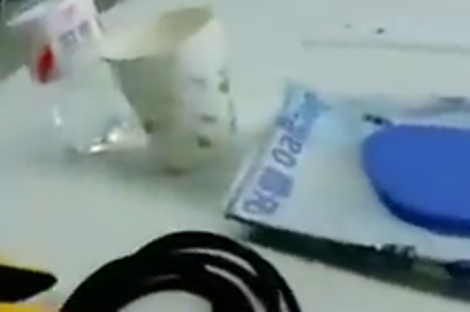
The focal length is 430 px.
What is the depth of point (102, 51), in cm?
21.2
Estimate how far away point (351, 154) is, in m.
0.214
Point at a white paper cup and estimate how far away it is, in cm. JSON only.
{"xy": [169, 61], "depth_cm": 19.4}
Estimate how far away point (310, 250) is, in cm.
18.5
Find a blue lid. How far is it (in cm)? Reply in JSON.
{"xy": [462, 183], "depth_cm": 17.3}
